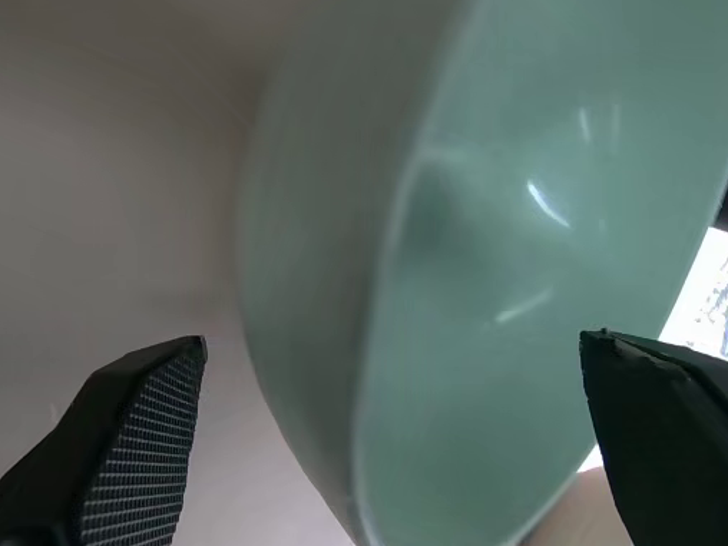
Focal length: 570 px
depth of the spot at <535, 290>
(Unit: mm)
163
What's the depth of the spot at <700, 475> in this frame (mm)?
69
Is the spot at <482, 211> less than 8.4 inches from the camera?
yes
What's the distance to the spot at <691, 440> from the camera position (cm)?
7.0
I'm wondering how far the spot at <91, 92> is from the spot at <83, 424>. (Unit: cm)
5.0
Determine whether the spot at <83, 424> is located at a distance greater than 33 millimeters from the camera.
yes
